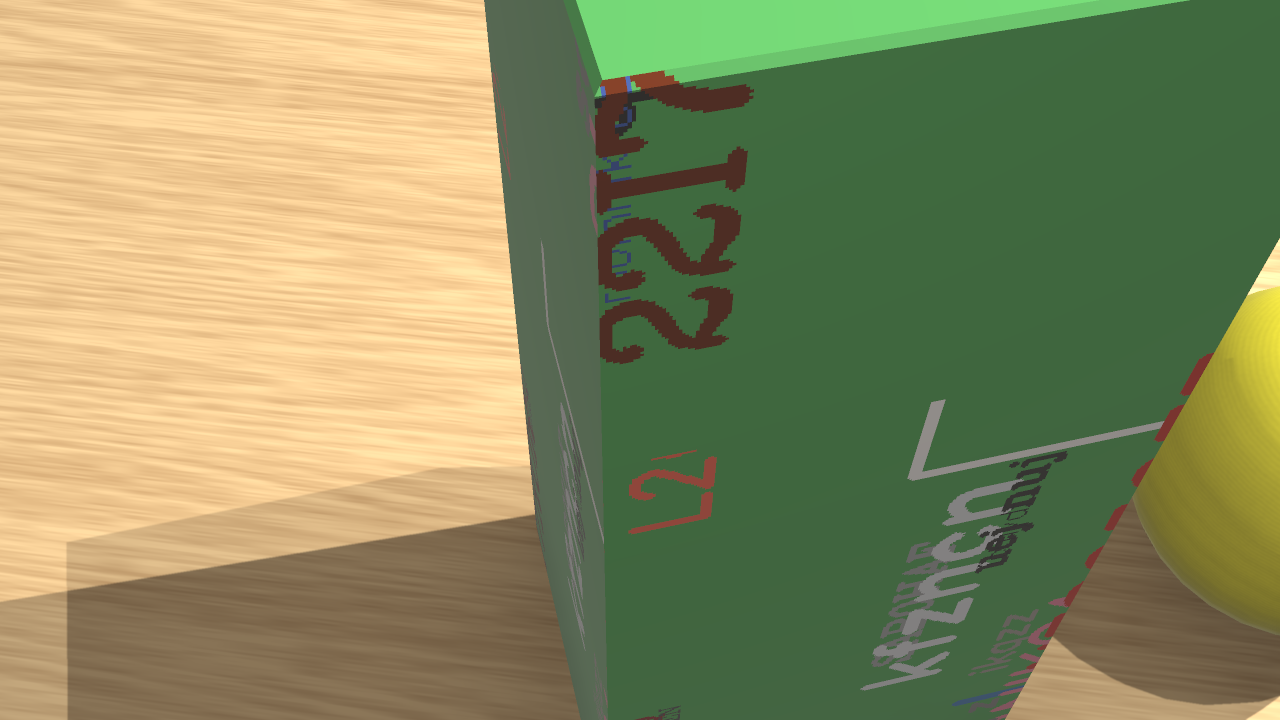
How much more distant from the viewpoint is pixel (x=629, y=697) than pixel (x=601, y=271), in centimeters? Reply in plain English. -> In this image, pixel (x=629, y=697) is behind pixel (x=601, y=271) by roughly 7.7 centimetres.
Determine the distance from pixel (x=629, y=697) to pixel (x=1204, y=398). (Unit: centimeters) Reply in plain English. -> Between pixel (x=629, y=697) and pixel (x=1204, y=398), the distance is 12.0 centimetres.
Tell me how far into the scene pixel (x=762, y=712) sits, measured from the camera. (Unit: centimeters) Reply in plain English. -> Seen from the camera, pixel (x=762, y=712) lies at a depth of 21.7 centimetres.
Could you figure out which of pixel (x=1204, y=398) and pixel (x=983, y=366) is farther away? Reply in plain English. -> For pixel (x=1204, y=398) versus pixel (x=983, y=366), the deeper object is pixel (x=1204, y=398).
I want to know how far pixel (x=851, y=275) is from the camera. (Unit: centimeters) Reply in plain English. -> Pixel (x=851, y=275) sits 13.2 centimetres from the camera.
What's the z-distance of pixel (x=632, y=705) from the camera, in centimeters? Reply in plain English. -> The image puts pixel (x=632, y=705) at a depth of 20.2 centimetres.
